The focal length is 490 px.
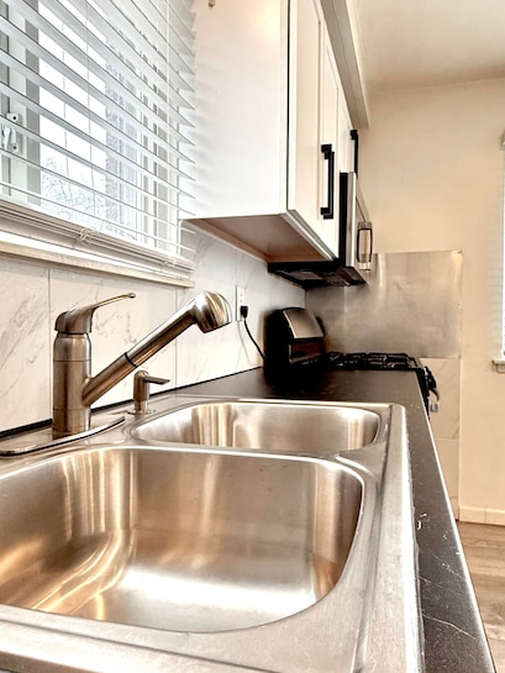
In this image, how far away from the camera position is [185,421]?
3.65 feet

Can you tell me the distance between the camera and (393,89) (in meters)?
2.86

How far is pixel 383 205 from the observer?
294cm

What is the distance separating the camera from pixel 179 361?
4.69 ft

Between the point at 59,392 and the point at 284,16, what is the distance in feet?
3.52

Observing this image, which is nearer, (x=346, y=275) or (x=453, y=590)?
(x=453, y=590)

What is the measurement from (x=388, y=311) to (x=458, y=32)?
140cm

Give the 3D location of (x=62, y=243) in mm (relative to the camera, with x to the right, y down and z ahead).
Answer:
(-357, -172, 965)

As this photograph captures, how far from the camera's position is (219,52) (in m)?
1.36

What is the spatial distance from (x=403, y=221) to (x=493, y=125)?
0.69m

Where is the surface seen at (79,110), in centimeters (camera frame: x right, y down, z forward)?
(-31, -41, 95)

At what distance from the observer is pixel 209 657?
28 centimetres

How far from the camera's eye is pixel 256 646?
0.96 feet

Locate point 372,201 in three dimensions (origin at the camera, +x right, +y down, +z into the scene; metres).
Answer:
(0.73, -0.81, 2.97)

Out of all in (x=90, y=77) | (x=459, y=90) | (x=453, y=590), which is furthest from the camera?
(x=459, y=90)

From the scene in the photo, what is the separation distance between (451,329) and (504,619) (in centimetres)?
156

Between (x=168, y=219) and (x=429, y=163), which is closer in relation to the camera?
(x=168, y=219)

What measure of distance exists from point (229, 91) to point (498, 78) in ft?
6.97

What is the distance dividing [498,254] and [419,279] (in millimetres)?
452

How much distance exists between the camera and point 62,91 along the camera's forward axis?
2.97 ft

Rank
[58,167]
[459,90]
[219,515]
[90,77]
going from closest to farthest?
[219,515], [58,167], [90,77], [459,90]

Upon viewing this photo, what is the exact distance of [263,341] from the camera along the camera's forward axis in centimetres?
224

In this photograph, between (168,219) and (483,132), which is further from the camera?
(483,132)
